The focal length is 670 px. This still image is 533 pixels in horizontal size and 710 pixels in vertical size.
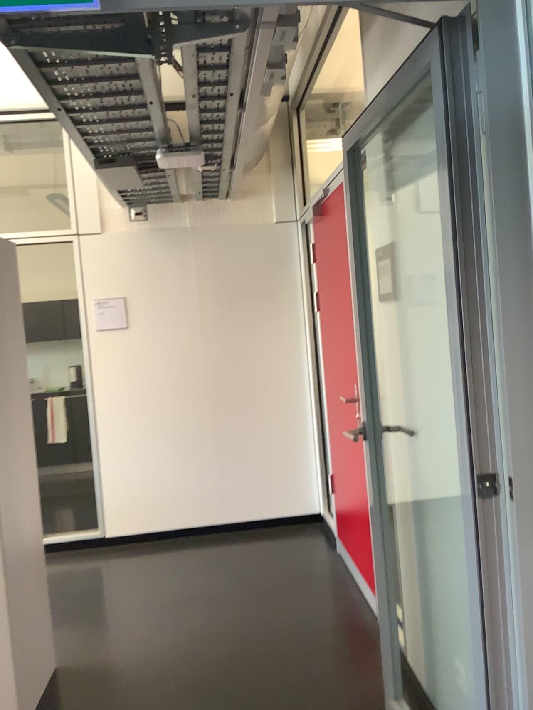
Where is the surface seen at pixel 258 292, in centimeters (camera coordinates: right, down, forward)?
(-6, -44, 464)

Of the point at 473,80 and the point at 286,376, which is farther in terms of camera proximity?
the point at 286,376

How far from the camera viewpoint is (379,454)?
236 cm

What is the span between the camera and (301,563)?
4.00m

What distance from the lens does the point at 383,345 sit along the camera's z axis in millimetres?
2508

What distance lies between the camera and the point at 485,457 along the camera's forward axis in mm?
1487

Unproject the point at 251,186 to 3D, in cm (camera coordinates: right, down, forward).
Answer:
(-10, -118, 463)

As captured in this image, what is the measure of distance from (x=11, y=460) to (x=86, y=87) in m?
1.42

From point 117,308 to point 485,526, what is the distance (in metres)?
3.46

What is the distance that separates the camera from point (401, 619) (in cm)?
247

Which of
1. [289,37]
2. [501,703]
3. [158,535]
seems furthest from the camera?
[158,535]

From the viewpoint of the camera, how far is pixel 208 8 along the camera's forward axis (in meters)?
1.31

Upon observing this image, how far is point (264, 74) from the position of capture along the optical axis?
7.34 feet

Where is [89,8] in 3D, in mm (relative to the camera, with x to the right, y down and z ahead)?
(-343, -672, 1283)

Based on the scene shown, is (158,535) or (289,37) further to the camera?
(158,535)

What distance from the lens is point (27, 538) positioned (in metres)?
2.76

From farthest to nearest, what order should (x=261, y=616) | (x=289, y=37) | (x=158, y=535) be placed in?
(x=158, y=535), (x=261, y=616), (x=289, y=37)

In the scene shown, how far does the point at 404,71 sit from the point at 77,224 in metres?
3.30

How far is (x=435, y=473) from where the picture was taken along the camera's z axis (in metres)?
2.07

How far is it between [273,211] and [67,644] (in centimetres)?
294

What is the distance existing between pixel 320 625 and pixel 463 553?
169 cm

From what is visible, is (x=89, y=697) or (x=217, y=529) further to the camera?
(x=217, y=529)

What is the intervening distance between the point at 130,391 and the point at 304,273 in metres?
1.46
